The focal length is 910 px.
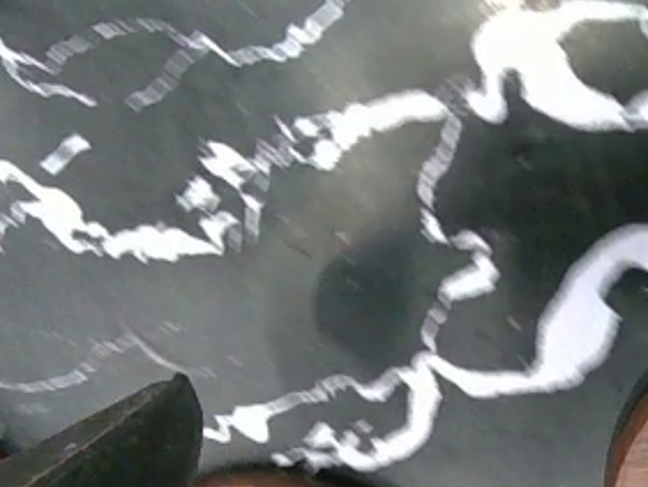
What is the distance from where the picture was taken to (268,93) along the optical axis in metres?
0.164

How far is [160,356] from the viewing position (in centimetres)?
19.0

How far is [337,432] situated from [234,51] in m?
0.074

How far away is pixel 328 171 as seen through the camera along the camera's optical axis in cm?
16.4

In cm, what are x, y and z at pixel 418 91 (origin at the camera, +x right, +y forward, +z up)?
(1.6, 15.3, 2.5)

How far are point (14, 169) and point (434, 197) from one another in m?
0.086

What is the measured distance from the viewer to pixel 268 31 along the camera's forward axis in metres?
0.161

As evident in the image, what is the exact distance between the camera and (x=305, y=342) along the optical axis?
6.93 inches

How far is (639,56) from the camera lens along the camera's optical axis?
0.138 m

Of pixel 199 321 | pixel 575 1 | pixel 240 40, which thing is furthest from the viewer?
pixel 199 321

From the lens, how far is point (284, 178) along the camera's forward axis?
0.550 feet

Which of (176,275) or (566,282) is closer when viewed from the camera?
(566,282)

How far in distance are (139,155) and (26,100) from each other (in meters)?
0.025

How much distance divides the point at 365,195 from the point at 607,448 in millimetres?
64

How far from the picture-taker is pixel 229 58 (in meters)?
0.165

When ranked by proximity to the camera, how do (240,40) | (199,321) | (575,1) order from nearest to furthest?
(575,1), (240,40), (199,321)

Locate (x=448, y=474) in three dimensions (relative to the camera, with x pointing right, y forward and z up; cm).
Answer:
(2.4, 17.3, -4.5)

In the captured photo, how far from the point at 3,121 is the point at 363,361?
3.30 inches

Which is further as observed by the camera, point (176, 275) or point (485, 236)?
point (176, 275)

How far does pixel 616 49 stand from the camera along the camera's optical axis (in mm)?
139

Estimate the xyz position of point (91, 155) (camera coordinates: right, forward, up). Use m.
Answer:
(-0.044, 0.182, 0.016)

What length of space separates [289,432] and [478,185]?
6.6 centimetres
